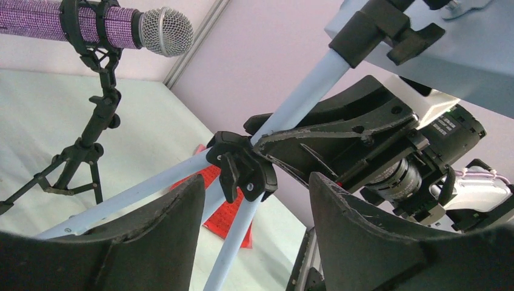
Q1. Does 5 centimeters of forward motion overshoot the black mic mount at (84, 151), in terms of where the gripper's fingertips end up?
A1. No.

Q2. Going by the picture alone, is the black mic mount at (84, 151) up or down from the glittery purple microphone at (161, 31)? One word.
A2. Down.

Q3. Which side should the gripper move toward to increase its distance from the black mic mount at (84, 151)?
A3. Right.

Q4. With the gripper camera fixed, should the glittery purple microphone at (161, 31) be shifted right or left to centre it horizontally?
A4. Right.

